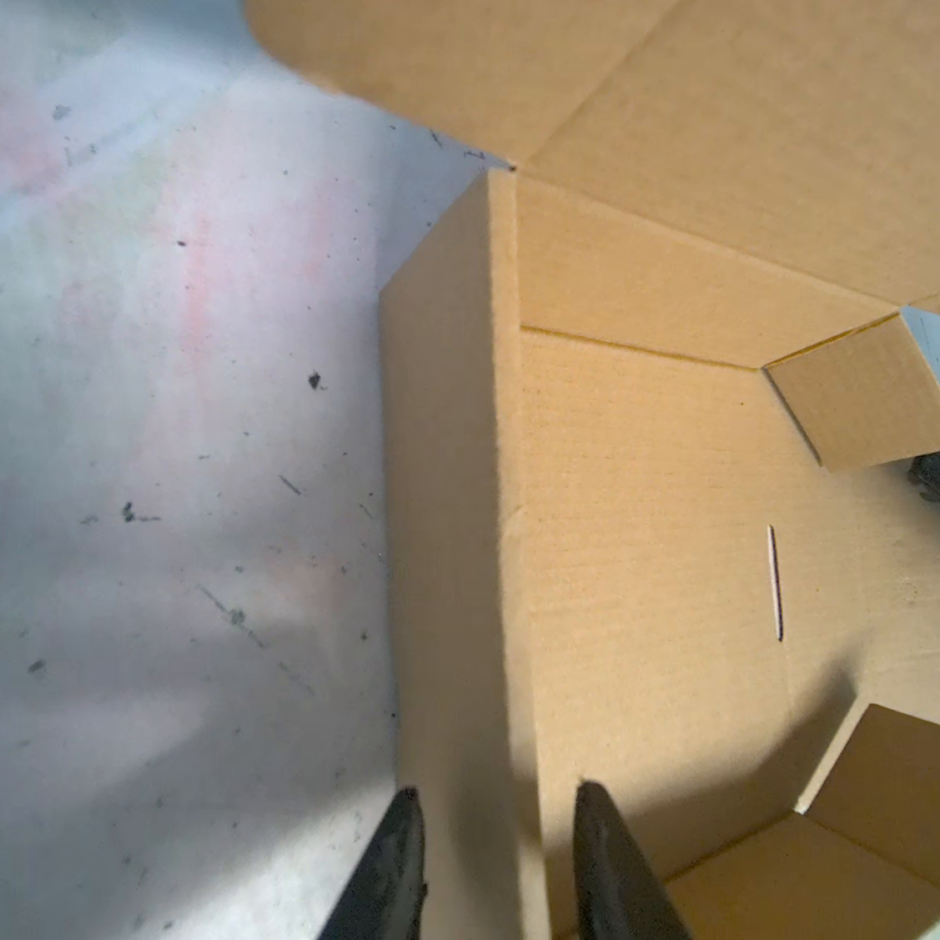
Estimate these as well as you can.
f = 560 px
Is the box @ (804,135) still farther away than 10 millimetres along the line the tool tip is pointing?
Yes.
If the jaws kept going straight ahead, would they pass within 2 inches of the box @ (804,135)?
No.
